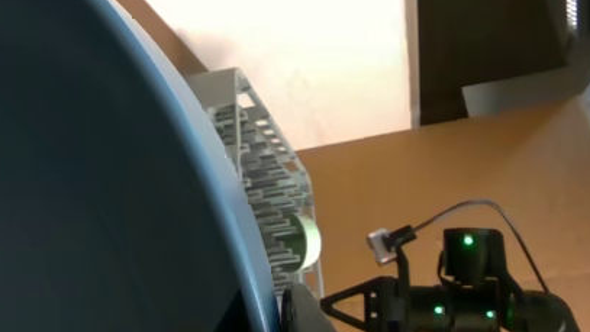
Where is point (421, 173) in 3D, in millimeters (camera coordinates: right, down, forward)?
(315, 17, 1204)

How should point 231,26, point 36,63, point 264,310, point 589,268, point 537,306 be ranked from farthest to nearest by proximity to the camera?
point 589,268 > point 231,26 > point 537,306 > point 36,63 > point 264,310

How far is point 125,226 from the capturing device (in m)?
0.120

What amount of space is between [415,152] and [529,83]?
1.035 feet

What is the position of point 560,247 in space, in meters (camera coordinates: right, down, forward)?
(0.590, 0.180, 1.081)

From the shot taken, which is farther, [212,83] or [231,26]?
[231,26]

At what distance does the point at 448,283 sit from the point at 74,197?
0.542 meters

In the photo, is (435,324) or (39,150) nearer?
(39,150)

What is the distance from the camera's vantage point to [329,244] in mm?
1214

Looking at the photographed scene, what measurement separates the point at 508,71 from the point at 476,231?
0.599 m

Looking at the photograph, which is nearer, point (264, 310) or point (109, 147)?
point (264, 310)

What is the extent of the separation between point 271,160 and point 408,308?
1.187 ft

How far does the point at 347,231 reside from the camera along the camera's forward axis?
121.0cm

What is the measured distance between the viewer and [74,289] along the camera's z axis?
13.0cm

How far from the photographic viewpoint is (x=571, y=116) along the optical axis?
1.150 m

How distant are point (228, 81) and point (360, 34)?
271 mm

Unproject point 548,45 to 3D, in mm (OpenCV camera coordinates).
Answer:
(520, -248, 973)

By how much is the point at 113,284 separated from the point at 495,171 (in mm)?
1162

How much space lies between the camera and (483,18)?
838 millimetres

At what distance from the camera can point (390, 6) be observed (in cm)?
73.8

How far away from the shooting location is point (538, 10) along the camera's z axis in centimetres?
84.6

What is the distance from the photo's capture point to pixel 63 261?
0.427 feet

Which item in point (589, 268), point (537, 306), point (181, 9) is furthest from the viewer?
point (589, 268)
